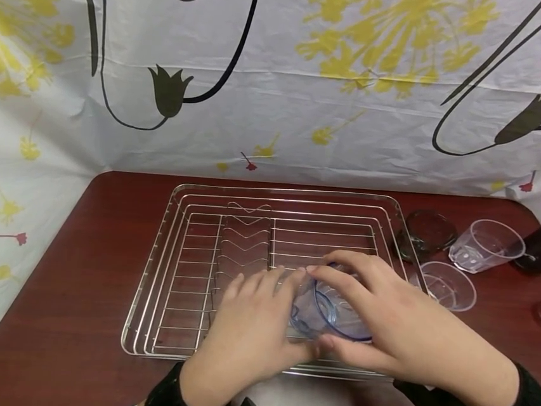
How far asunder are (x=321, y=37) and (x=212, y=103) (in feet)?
0.675

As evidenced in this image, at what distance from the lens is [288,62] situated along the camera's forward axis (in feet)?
1.457

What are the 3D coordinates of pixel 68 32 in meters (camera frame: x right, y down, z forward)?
(-0.300, -0.281, 0.414)

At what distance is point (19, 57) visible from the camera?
39.6cm

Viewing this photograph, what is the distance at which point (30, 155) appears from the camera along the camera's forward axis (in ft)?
1.576

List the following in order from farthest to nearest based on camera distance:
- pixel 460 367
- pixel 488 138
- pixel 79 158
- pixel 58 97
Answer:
pixel 79 158 > pixel 488 138 > pixel 58 97 > pixel 460 367

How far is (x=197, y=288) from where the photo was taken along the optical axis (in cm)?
52.4

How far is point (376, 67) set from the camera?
17.69 inches

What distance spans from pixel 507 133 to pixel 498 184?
19.8cm

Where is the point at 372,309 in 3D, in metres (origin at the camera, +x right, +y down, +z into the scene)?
(0.087, 0.101, 0.266)

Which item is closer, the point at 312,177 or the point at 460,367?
the point at 460,367

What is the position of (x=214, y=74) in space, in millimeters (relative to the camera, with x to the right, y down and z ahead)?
(-89, -226, 459)

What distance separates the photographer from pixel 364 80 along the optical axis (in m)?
0.463

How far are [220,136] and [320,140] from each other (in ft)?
0.629

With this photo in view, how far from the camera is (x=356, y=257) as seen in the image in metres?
0.297

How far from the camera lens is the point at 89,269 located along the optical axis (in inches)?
21.24

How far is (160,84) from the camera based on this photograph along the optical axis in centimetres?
47.5

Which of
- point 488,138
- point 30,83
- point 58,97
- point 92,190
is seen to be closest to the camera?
point 30,83

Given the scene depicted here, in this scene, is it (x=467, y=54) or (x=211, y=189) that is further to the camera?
(x=211, y=189)

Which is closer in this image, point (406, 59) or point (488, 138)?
point (406, 59)

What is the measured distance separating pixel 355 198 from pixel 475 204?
12.16 inches

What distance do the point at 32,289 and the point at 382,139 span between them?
27.09 inches

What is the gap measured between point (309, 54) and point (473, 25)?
0.695 feet
